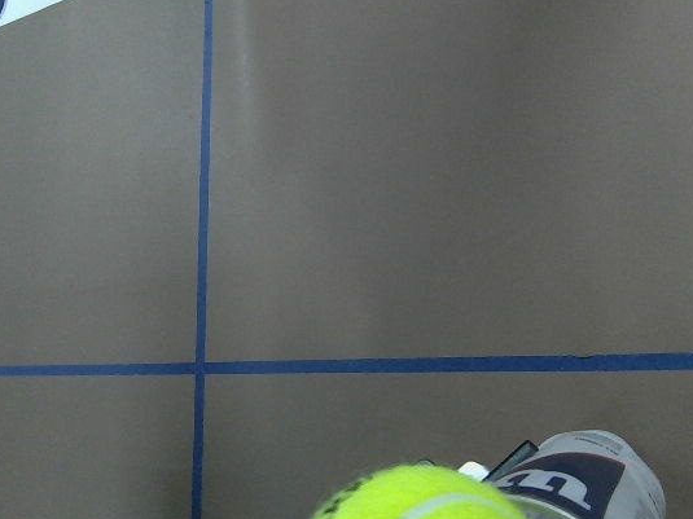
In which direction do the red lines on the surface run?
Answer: The lines on the surface are blue, not red; one runs vertically and the other horizontally.
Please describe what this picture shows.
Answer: The picture shows a plain greyish-brown surface crossed by two blue lines, with part of a bright yellow-green ball and a white and dark cylindrical object with lettering at the bottom edge.
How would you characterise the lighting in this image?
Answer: Rather dim and uneven
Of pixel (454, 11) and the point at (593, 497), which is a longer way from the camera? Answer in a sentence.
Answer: Pixel (454, 11) is deeper.
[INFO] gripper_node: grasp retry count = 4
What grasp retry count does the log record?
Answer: 4 retries
